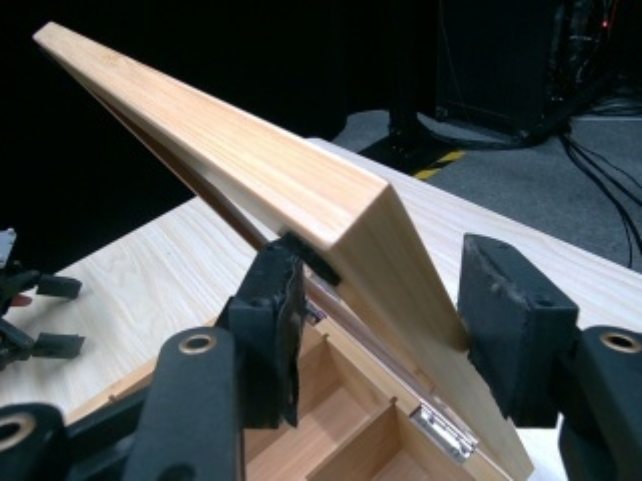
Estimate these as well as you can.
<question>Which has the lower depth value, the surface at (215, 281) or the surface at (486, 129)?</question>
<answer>surface at (215, 281)</answer>
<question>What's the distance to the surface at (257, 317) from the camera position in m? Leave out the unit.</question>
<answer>0.07</answer>
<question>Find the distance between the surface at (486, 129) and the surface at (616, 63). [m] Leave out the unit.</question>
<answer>0.63</answer>
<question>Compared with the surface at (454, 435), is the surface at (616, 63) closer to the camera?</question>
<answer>no</answer>
